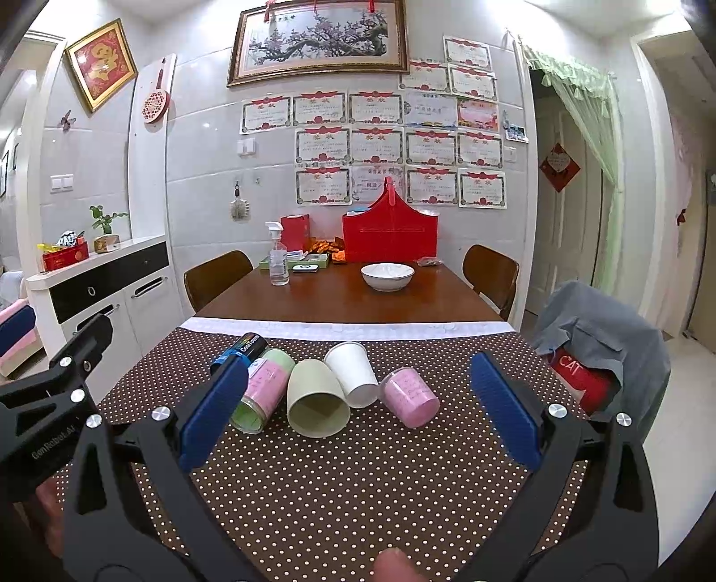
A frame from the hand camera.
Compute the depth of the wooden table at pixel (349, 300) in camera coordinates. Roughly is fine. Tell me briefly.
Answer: 782 mm.
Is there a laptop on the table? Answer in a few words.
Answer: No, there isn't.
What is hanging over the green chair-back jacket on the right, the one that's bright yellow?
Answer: The jacket on the right is grey, not green or bright yellow, and nothing can be seen hanging over it.
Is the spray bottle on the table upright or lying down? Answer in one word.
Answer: Upright
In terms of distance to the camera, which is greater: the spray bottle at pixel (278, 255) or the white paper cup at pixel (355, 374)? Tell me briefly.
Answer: the spray bottle
